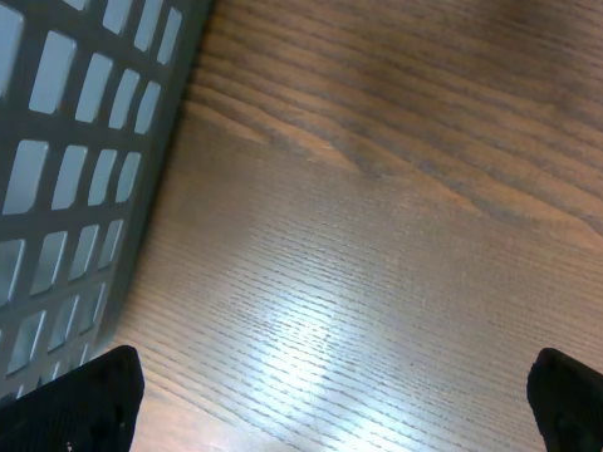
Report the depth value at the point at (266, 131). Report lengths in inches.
Seen from the camera, the point at (266, 131) lies at a depth of 10.0in.
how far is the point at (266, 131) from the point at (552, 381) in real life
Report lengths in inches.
The distance of the point at (552, 381) from the point at (266, 131) is about 8.2in.
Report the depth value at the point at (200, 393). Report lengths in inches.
The photo places the point at (200, 393) at a depth of 10.9in.
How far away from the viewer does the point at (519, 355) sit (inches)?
Looking through the camera, the point at (519, 355) is about 9.2in away.
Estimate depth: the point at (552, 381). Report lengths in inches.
From where the picture was taken, the point at (552, 381) is about 3.2in away.
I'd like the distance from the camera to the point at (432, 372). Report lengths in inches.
The point at (432, 372) lies at roughly 9.6in from the camera.
